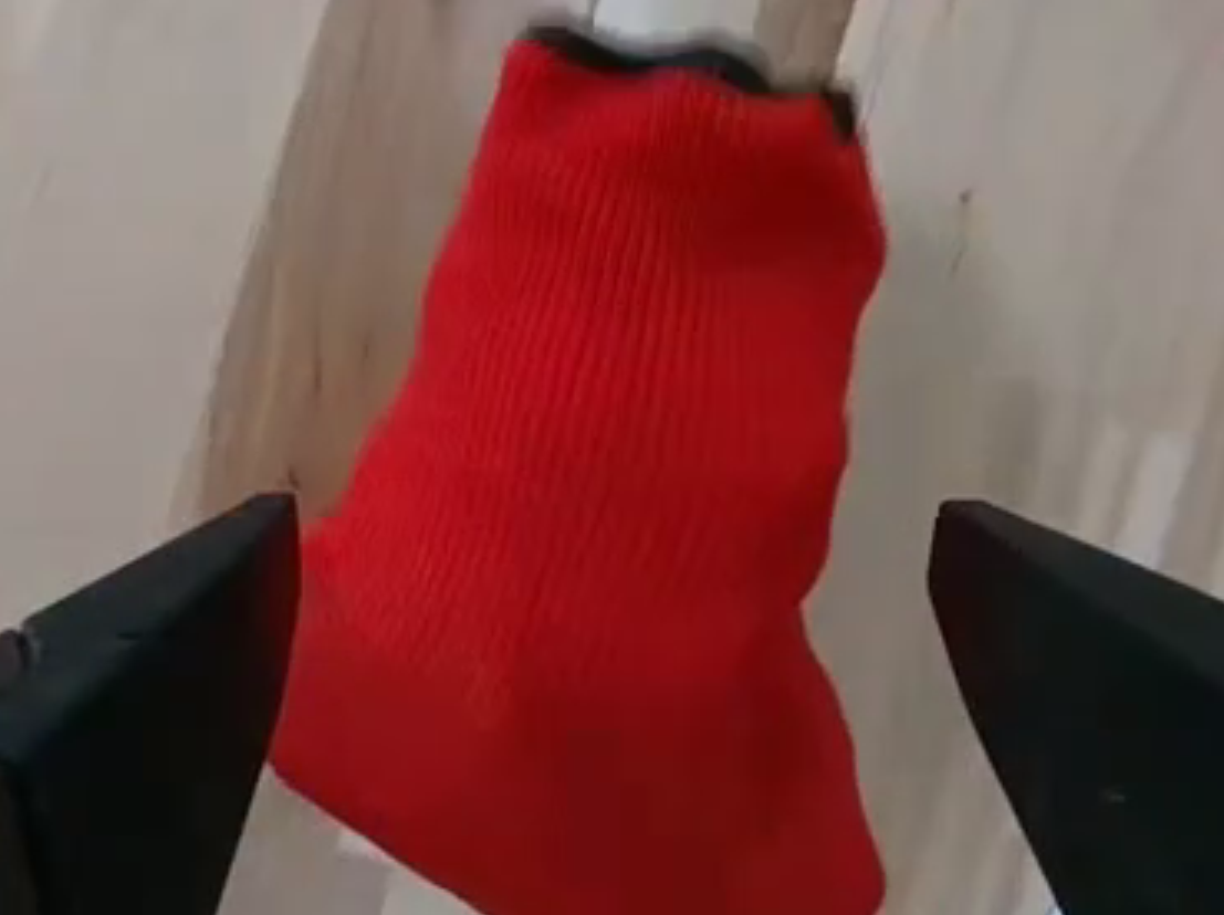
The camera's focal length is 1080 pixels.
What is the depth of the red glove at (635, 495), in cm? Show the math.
Physical size ~ 6.5 cm
Endpoints: (343, 495), (837, 495)
Size in pixels = 837 - 343 = 494 px
Distance = focal length * physical size / size in pixels = 1080 * 6.5 / 494 = 14.2 cm
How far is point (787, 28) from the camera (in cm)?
19.3
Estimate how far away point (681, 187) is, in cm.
13.0
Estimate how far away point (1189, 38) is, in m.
0.202
